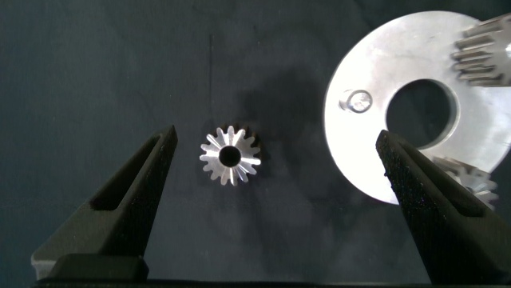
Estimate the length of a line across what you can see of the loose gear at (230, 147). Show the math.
Physical size ≈ 3.8 cm
Opposite edges: (230, 126), (230, 182)
Size in the image = 182 - 126 = 56 px
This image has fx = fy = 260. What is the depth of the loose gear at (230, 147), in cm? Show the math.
Depth = focal length * physical size / size in the image = 260 * 3.8 / 56 = 17.6 cm
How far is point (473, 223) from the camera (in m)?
0.072
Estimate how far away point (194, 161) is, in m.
0.200
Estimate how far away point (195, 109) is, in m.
0.192
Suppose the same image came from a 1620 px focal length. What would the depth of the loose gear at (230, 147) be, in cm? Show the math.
Depth = focal length * physical size / size in the image = 1620 * 3.8 / 56 = 109.9 cm
